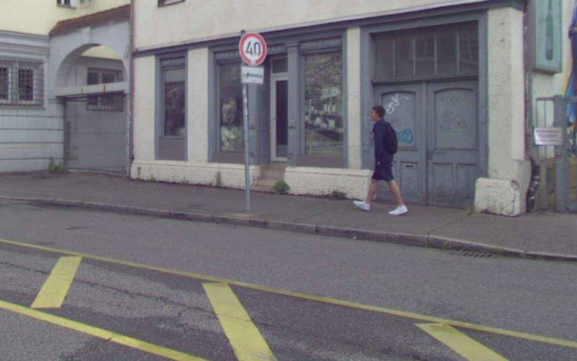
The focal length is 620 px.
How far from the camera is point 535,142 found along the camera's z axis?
38.8ft

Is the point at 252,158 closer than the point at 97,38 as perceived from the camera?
Yes

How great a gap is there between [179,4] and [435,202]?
8076mm

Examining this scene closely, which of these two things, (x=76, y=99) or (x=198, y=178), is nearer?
(x=198, y=178)

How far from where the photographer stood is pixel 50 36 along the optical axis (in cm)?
1946

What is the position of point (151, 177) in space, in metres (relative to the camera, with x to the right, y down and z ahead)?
(-3.71, -0.06, 16.46)

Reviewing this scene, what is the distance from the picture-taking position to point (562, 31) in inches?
501

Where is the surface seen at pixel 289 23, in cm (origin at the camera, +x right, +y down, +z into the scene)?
(1, -342, 1382)

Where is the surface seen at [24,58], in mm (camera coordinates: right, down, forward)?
(-8644, -3834, 18872)

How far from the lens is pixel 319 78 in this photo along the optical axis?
13.8 m

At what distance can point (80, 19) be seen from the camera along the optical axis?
1881 cm

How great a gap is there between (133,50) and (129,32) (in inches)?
26.1

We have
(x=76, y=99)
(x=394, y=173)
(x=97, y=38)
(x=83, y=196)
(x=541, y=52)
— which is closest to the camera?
(x=394, y=173)

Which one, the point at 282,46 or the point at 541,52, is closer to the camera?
the point at 541,52

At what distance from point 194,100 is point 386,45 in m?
4.94

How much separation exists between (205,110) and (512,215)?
291 inches

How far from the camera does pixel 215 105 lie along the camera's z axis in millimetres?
15399

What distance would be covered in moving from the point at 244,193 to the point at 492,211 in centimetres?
528

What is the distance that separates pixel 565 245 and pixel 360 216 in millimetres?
3049

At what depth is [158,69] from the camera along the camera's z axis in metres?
16.4

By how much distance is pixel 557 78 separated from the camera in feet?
42.5

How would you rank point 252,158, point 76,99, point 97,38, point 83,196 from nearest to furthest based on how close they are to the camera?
point 83,196 → point 252,158 → point 97,38 → point 76,99

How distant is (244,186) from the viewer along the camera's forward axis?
1462cm
